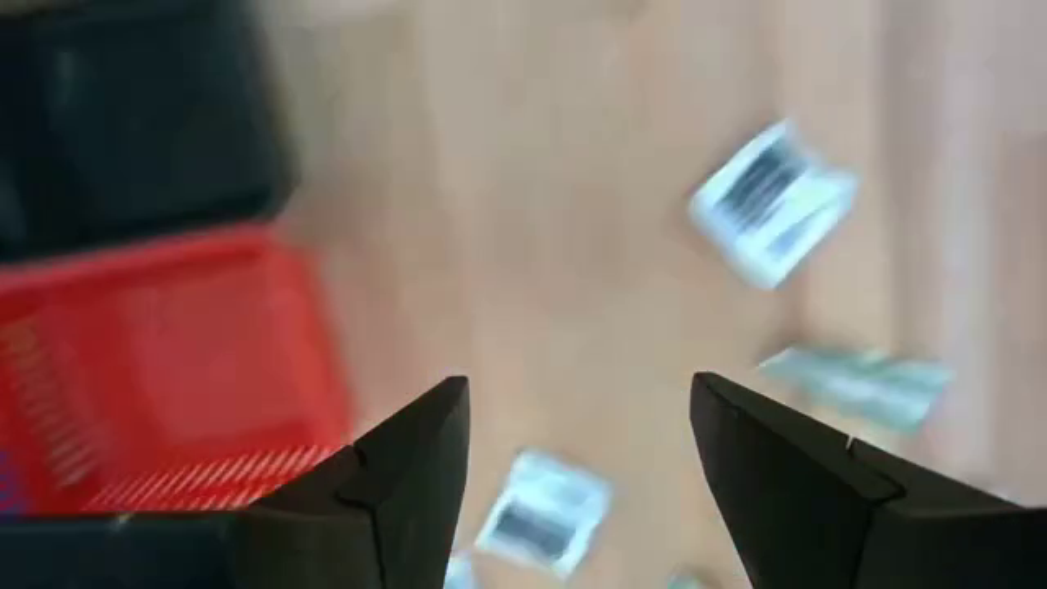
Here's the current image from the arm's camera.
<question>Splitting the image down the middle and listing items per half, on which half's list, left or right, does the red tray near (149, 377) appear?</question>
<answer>Left</answer>
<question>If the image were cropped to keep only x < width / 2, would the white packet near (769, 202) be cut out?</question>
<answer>Yes</answer>
